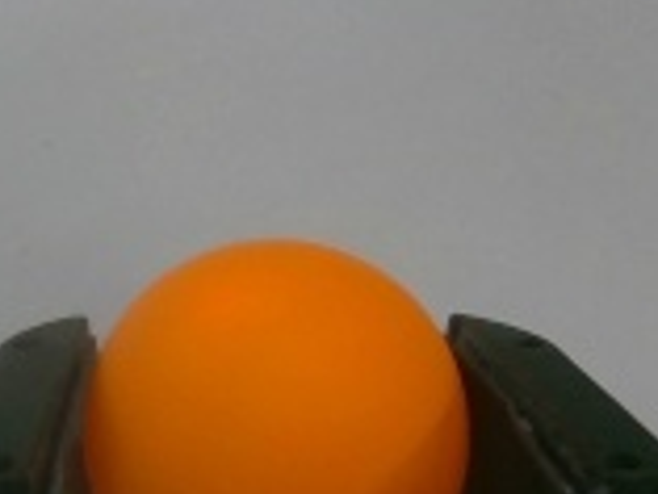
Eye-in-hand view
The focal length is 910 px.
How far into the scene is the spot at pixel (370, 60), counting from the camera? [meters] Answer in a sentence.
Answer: Measured from the camera, the spot at pixel (370, 60) is 0.254 m away.
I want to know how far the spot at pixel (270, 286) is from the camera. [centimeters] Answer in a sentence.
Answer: The spot at pixel (270, 286) is at a depth of 7.3 cm.
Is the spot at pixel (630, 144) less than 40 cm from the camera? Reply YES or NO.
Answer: YES
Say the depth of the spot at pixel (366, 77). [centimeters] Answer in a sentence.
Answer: The spot at pixel (366, 77) has a depth from the camera of 24.9 cm.
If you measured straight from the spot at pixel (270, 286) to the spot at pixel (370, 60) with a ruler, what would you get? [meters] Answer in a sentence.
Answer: In the real scene, the spot at pixel (270, 286) and the spot at pixel (370, 60) are separated by 0.189 m, point to point.
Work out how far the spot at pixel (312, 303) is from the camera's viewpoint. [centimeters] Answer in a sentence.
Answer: Seen from the camera, the spot at pixel (312, 303) lies at a depth of 7.3 cm.
